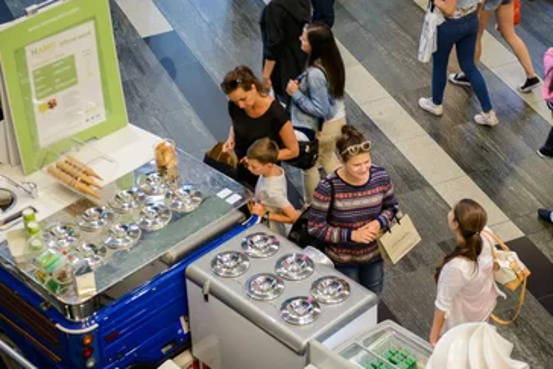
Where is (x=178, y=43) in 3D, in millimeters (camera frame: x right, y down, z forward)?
(-849, -1224, 9341)

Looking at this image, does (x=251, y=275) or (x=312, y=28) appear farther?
(x=312, y=28)

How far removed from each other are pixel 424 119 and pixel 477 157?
2.04 ft

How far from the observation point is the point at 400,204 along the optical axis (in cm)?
723

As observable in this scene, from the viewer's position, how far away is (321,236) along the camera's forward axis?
546cm

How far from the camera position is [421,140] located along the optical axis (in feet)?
26.0

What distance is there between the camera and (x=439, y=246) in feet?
22.7

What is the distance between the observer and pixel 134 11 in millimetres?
9884

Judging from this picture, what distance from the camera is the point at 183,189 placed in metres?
6.04

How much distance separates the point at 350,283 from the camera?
17.3 feet

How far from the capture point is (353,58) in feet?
29.4

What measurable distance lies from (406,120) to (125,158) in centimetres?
261

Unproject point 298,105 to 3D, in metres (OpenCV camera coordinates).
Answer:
(0.13, -0.48, 6.55)

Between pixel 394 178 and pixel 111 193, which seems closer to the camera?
pixel 111 193

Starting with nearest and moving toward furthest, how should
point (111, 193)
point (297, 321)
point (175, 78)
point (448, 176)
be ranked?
point (297, 321), point (111, 193), point (448, 176), point (175, 78)

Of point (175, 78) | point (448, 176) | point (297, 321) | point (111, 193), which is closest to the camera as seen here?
point (297, 321)

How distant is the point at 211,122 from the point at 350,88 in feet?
3.81

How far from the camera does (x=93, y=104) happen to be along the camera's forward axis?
21.1 feet

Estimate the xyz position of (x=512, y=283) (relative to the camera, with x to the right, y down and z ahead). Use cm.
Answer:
(113, 47, 516)

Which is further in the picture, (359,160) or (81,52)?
(81,52)

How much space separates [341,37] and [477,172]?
2.24 meters

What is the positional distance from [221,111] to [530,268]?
2.84 meters

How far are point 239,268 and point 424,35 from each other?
2877 mm
